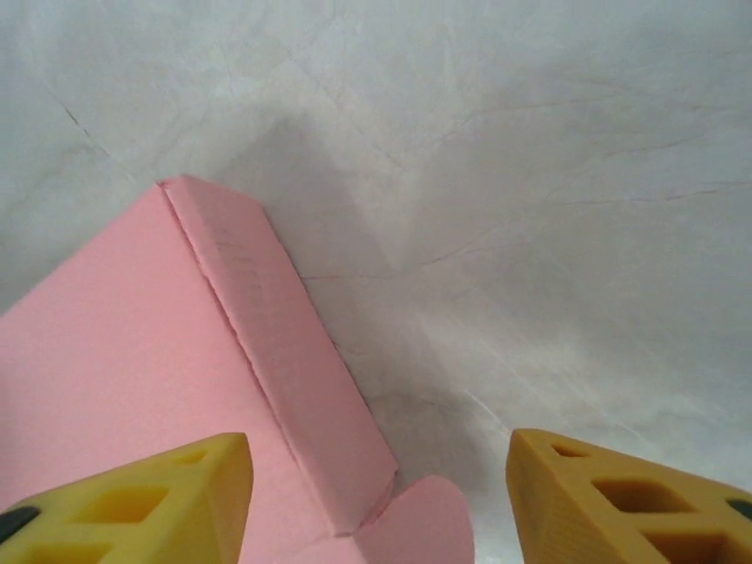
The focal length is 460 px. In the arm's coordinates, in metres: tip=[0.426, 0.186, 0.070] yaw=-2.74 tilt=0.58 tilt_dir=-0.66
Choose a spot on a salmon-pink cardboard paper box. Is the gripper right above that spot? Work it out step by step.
Salmon-pink cardboard paper box: pixel (176, 334)
Spot straight below the gripper: (429, 403)
Error right in the image ≈ -0.059 m
Error up in the image ≈ 0.024 m
Image right, in the arm's axes = (cos(yaw), sin(yaw)) = (cos(-2.74), sin(-2.74)) = (-0.920, -0.391)
Image up, in the arm's axes = (-sin(yaw), cos(yaw)) = (0.391, -0.920)
Move = error right × image right + error up × image up = -0.059 × (-0.920, -0.391) + 0.024 × (0.391, -0.920) = (0.064, 0.001) m
Target = tip + move = (0.426, 0.186) + (0.064, 0.001) = (0.490, 0.187) m
Length of the move = √(0.064² + 0.001²) = 0.064 m
Lined up (within 0.02 m)? 0.064 ≥ 0.02, so no
